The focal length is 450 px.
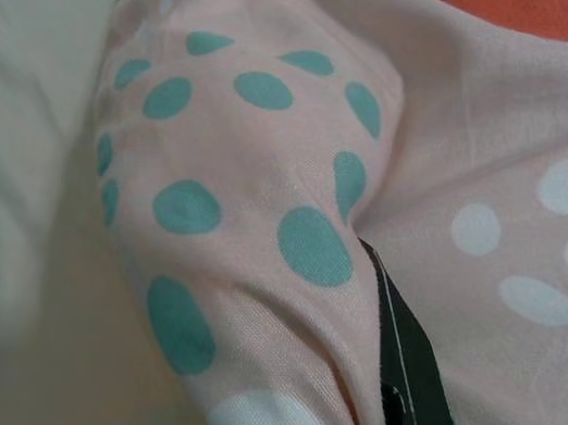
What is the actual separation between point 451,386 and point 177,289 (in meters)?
0.05

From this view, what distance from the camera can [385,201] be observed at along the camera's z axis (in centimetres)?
11.1

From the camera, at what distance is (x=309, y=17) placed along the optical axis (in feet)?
0.41

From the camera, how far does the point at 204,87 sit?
89 mm

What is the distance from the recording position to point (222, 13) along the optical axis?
4.93 inches

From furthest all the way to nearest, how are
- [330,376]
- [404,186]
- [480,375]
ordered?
[404,186] > [480,375] > [330,376]

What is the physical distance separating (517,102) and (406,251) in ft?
0.15

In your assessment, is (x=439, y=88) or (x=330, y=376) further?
(x=439, y=88)

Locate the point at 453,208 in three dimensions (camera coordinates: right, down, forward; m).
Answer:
(0.039, -0.001, 0.103)

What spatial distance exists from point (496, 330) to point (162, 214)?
6.8cm

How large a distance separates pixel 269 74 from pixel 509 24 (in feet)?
0.22

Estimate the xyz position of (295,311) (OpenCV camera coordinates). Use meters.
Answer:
(0.002, 0.014, 0.065)

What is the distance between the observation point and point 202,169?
0.08 meters

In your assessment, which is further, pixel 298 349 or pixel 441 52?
pixel 441 52

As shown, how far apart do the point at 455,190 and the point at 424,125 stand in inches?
0.78

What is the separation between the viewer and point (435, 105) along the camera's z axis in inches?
4.48

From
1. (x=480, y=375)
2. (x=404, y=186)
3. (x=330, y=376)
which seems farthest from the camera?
(x=404, y=186)

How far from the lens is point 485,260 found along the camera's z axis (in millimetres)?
96

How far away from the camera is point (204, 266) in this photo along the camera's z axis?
6.8cm

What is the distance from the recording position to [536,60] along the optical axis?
0.11 m

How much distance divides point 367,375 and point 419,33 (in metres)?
0.09

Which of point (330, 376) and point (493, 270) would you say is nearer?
point (330, 376)

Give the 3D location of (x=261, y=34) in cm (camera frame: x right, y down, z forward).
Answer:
(-0.6, -5.0, 12.0)
